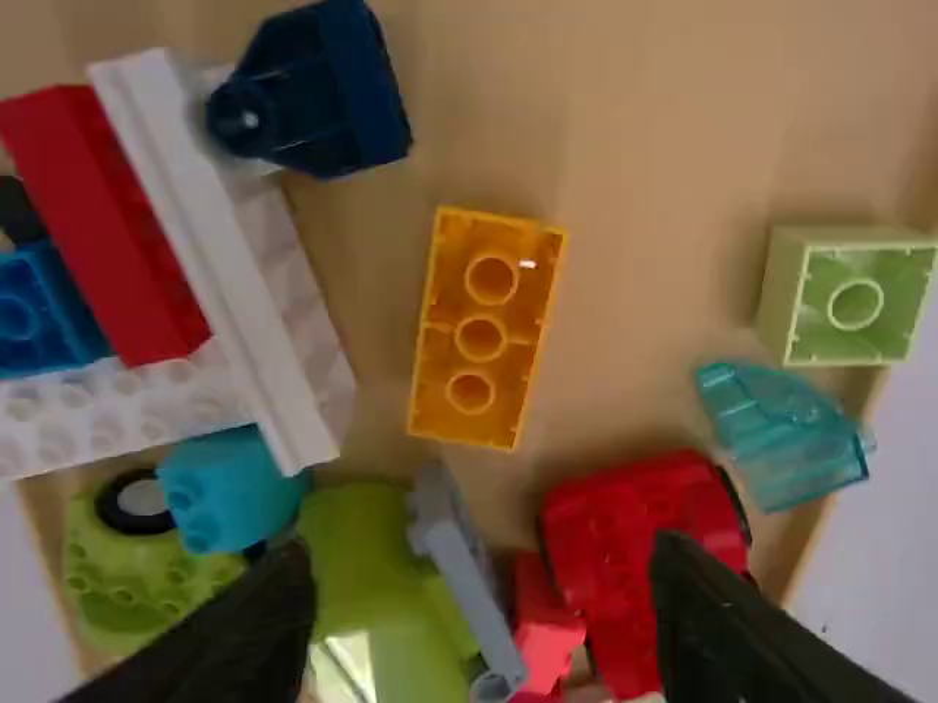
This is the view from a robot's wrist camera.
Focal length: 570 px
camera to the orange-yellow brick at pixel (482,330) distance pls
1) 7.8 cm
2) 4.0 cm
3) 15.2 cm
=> 3) 15.2 cm
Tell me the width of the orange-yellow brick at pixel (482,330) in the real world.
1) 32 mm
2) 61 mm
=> 1) 32 mm
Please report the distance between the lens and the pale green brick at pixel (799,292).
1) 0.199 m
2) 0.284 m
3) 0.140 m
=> 3) 0.140 m
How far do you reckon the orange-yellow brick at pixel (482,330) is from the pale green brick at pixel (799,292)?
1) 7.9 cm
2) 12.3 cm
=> 1) 7.9 cm
